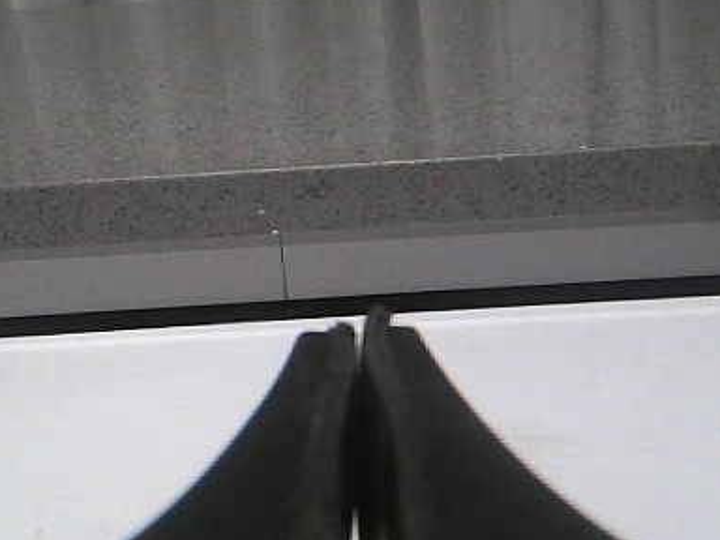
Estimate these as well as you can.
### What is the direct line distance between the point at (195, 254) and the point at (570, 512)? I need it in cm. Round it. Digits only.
47

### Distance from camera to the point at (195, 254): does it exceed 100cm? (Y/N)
N

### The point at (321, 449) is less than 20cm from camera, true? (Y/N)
Y

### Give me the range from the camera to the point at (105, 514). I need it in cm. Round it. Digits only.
41

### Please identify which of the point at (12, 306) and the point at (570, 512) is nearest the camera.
point at (570, 512)

